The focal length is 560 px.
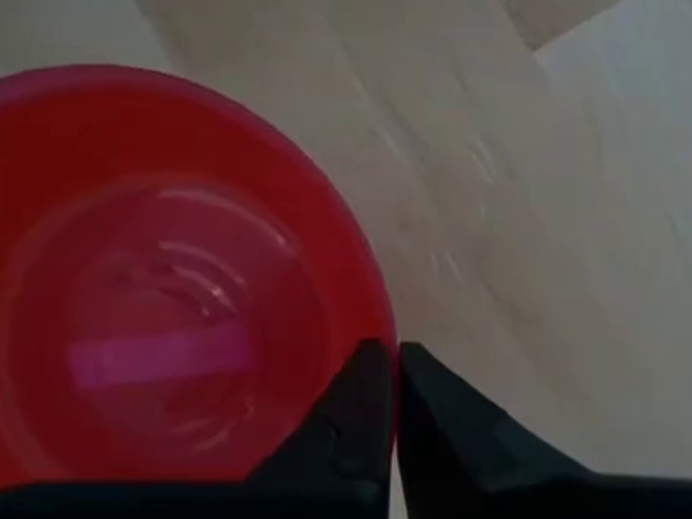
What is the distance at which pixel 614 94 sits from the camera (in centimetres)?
15.5

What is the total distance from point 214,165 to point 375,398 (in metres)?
0.08

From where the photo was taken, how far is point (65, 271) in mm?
137

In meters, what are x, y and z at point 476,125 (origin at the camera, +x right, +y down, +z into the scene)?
(0.035, -0.036, 0.155)

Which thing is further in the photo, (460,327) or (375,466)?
(460,327)

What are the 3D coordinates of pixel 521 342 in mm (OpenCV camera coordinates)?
(48, 23, 154)

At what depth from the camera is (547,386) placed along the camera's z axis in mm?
154

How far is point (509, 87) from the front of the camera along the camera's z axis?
155mm

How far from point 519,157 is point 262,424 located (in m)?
0.10

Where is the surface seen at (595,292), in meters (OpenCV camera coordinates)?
(0.068, 0.009, 0.154)

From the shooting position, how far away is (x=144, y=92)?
0.12m

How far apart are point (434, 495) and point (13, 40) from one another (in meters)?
0.17

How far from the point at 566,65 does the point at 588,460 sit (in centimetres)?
10.8

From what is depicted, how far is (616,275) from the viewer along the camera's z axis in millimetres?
154

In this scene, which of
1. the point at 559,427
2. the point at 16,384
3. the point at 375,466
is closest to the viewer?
the point at 375,466

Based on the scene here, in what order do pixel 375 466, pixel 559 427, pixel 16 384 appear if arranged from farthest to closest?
pixel 559 427
pixel 16 384
pixel 375 466

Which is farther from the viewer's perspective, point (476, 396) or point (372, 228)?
point (372, 228)

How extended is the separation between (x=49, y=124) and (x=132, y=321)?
0.165 feet

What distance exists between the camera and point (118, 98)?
12.2 cm

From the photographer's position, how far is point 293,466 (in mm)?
61

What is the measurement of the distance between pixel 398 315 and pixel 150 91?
0.08 m

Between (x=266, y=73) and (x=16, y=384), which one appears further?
(x=266, y=73)

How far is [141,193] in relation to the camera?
138 millimetres
